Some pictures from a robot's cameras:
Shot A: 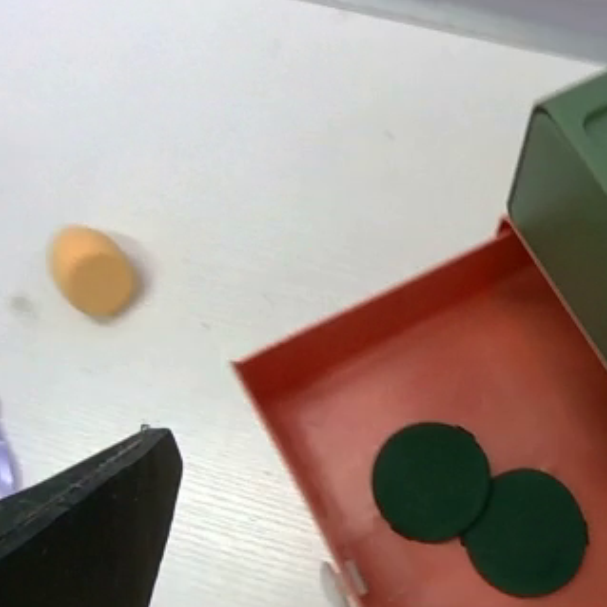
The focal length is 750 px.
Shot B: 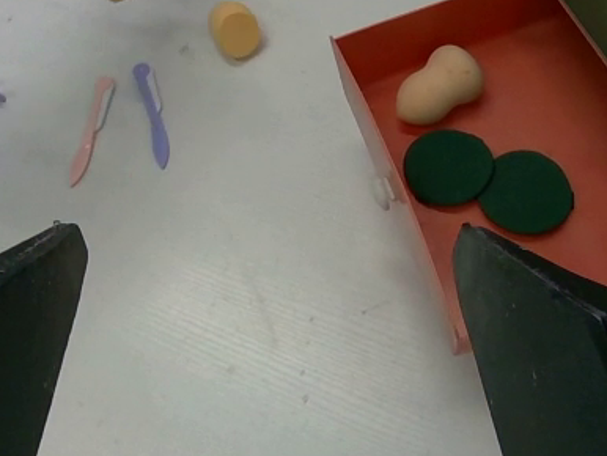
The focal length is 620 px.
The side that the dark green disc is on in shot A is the right.
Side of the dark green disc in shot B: right.
